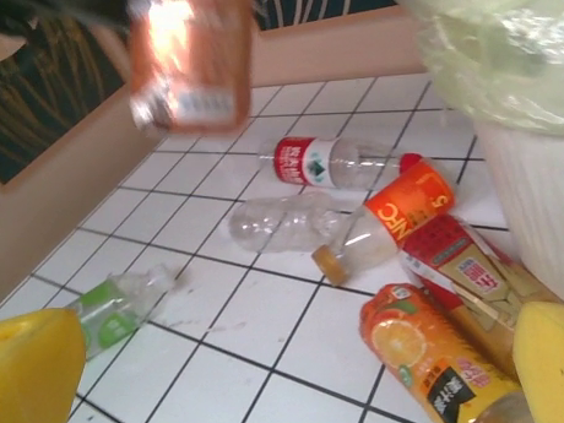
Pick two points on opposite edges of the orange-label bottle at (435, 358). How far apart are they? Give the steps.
Actual size ≈ 11.4 cm
Opposite edges: (378, 293), (482, 412)
Size in pixels = √((482 − 378)² + (412 − 293)²) = 158 px
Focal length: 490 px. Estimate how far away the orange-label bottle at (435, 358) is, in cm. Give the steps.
Depth = focal length × actual size ÷ size in pixels = 490 × 11.4 ÷ 158 = 35.4 cm
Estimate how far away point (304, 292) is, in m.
0.506
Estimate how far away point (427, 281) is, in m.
0.389
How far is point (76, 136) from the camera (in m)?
0.905
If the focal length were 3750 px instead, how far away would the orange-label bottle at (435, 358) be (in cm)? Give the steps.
Depth = focal length × actual size ÷ size in pixels = 3750 × 11.4 ÷ 158 = 270.6 cm
